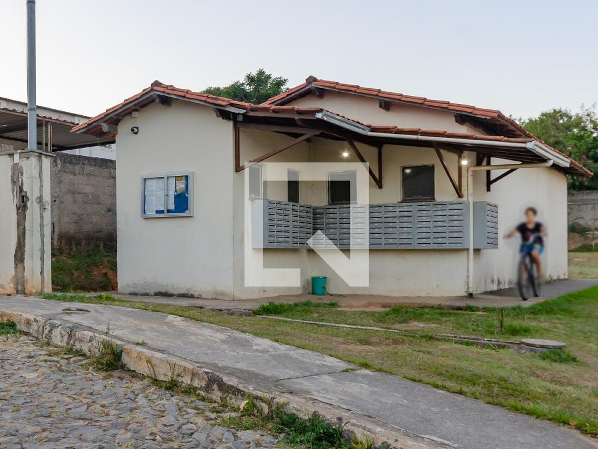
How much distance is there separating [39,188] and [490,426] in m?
8.70

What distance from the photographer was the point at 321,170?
1397 centimetres

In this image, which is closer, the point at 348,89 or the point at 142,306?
the point at 142,306

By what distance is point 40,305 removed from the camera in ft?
28.0

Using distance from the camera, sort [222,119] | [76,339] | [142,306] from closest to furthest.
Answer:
[76,339], [142,306], [222,119]

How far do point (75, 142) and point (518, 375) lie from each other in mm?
17057

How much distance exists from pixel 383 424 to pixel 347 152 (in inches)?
380

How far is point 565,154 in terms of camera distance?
27525 millimetres

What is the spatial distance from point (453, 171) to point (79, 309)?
769 centimetres

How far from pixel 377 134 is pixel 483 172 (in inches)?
107

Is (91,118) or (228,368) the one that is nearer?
(228,368)

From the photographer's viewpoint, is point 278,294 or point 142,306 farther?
point 278,294

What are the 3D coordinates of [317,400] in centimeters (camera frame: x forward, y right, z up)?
(483, 14, -138)

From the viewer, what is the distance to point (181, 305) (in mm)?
10917

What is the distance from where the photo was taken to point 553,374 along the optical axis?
251 inches

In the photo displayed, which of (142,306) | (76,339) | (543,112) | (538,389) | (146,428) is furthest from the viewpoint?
(543,112)

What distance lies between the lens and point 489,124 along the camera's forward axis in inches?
517

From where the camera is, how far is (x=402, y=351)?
717 cm

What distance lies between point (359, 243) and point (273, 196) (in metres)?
2.12

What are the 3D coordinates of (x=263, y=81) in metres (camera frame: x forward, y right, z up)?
(30.82, -1.75, 7.12)

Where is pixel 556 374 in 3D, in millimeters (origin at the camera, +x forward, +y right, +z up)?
(6339, 2657, -1552)

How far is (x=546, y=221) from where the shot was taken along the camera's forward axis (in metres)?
2.08

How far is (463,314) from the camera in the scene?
34.1ft
